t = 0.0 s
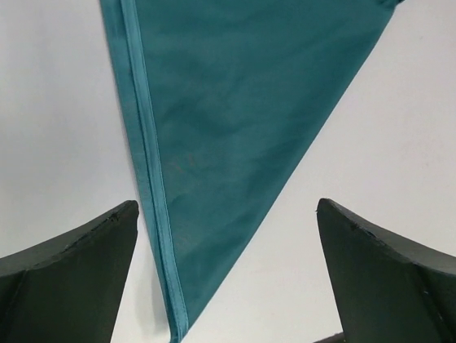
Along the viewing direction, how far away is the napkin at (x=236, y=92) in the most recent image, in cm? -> Somewhere near 24.8 cm.
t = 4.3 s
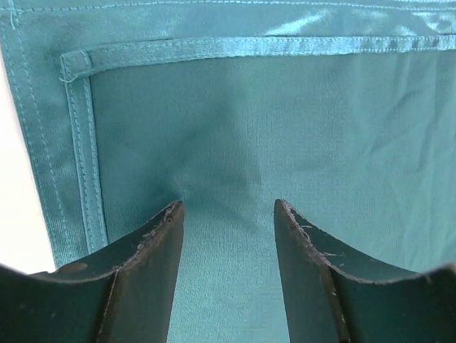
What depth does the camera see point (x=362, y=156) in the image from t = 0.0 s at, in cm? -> About 30.2 cm.
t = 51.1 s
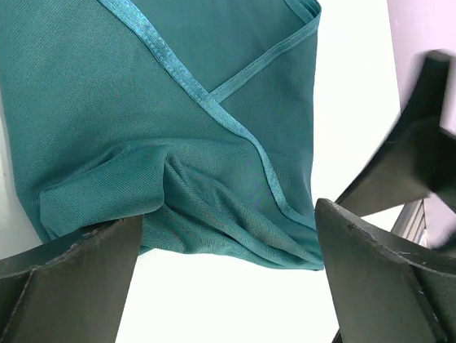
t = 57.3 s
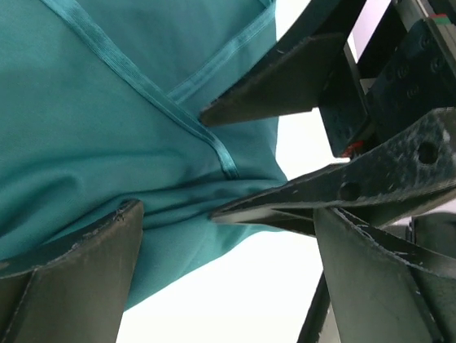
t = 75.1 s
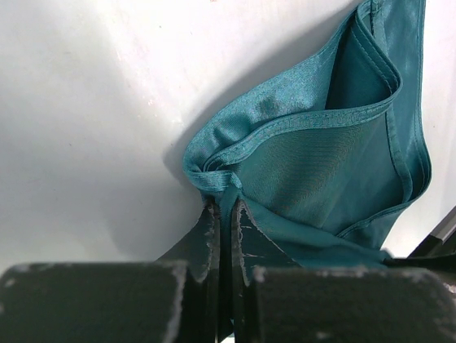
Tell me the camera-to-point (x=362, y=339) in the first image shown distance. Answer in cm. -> Maybe 10.1 cm.
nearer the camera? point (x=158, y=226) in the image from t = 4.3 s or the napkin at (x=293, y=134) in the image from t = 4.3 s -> point (x=158, y=226) in the image from t = 4.3 s
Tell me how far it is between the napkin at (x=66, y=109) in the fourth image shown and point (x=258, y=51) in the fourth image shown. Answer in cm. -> Estimated: 16.6 cm.
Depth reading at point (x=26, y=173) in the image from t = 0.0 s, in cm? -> Roughly 20.6 cm.
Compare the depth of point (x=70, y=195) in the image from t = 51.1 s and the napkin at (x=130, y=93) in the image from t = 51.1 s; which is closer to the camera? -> Point (x=70, y=195) in the image from t = 51.1 s is the nearer one.
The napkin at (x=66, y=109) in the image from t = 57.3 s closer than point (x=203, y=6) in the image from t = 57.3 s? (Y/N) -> Y
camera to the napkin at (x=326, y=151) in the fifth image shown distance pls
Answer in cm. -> It's 16.9 cm away.
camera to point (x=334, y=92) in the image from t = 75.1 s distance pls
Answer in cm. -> Estimated at 17.2 cm.
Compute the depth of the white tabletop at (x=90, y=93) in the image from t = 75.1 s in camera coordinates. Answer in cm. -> 10.6 cm, roughly.
